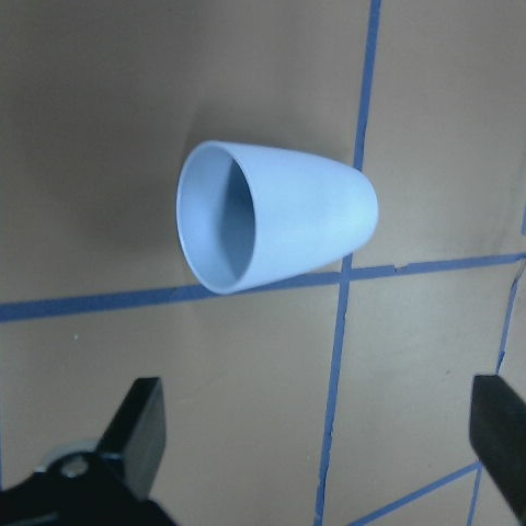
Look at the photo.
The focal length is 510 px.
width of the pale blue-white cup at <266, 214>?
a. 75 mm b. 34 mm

a

